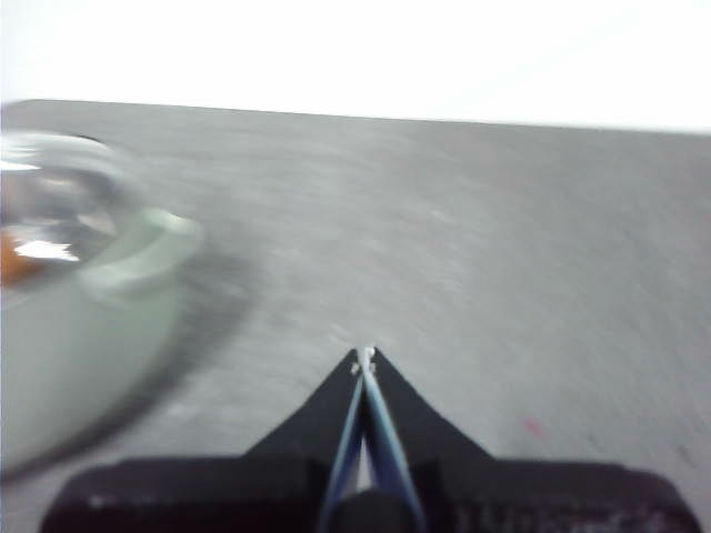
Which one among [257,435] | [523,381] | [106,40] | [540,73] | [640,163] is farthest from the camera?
[106,40]

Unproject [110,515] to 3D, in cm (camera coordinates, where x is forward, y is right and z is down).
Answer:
(5.2, -2.6, 2.6)

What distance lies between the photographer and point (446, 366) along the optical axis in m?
0.38

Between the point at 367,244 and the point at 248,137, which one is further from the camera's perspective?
the point at 248,137

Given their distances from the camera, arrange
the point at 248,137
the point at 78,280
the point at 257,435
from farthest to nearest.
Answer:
the point at 248,137
the point at 257,435
the point at 78,280

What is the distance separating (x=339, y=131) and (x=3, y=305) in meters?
0.56

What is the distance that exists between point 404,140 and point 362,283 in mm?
322

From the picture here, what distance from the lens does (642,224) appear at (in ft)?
1.68

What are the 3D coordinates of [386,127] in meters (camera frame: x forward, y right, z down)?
(0.752, 0.033, -0.207)

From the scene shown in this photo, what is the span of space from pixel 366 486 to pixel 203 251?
0.30 meters

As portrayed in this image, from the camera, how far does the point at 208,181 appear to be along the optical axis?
0.64 metres

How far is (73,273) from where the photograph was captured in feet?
0.90

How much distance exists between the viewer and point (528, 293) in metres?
0.44

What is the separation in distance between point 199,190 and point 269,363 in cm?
31.3

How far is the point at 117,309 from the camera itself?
30.2cm

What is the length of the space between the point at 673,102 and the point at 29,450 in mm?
785

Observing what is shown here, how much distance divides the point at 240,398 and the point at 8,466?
140 millimetres

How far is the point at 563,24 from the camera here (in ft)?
2.12

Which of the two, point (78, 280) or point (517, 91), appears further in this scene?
point (517, 91)

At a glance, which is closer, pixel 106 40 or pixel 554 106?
pixel 554 106

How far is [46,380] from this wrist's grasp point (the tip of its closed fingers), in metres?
0.23

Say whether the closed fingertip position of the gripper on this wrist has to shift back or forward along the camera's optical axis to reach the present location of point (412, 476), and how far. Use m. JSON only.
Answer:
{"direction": "back", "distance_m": 0.061}

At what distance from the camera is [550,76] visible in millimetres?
688

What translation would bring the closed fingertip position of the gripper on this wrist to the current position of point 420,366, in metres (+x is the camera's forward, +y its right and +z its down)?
(0.245, 0.043, 0.051)

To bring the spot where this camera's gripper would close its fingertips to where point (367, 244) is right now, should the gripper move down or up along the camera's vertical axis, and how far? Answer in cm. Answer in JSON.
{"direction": "up", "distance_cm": 4.7}

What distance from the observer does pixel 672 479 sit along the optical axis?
0.30 m

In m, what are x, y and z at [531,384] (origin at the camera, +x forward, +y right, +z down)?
(0.361, 0.120, 0.086)
